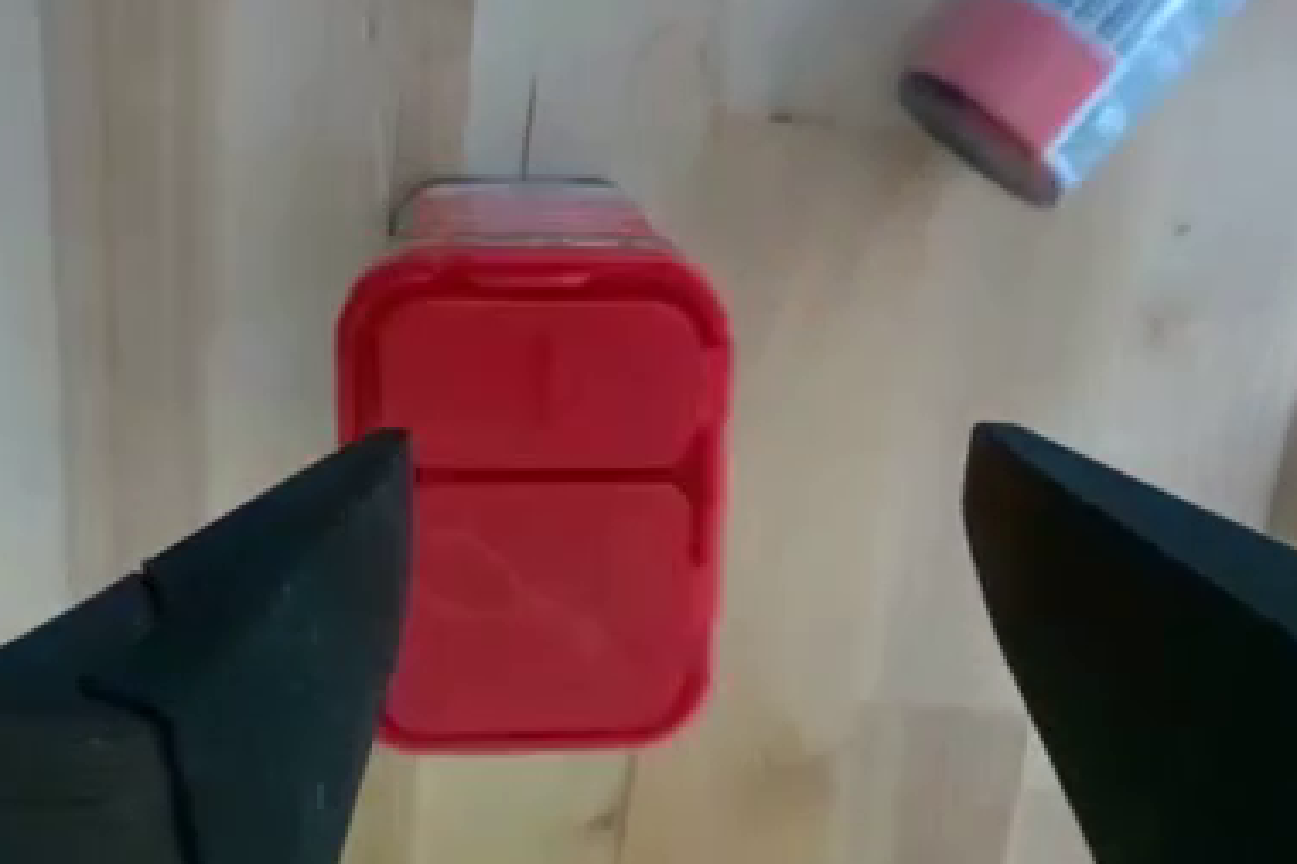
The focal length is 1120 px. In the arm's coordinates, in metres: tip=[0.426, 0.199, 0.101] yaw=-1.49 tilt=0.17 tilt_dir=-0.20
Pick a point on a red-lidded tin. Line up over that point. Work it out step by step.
Red-lidded tin: at (530, 326)
Spot straight below the gripper: (689, 409)
Error right in the picture ≈ -0.019 m
Error up in the picture ≈ 0.011 m
Picture right, in the arm's axes = (cos(yaw), sin(yaw)) = (cos(-1.49), sin(-1.49)) = (0.081, -0.997)
Picture up, in the arm's axes = (-sin(yaw), cos(yaw)) = (0.997, 0.081)
Move = error right × picture right + error up × picture up = -0.019 × (0.081, -0.997) + 0.011 × (0.997, 0.081) = (0.009, 0.020) m
Goal = tip + move = (0.426, 0.199) + (0.009, 0.020) = (0.435, 0.219) m
Length of the move = √(0.009² + 0.020²) = 0.022 m
Lined up already (within 0.02 m)? 0.022 ≥ 0.02, so no
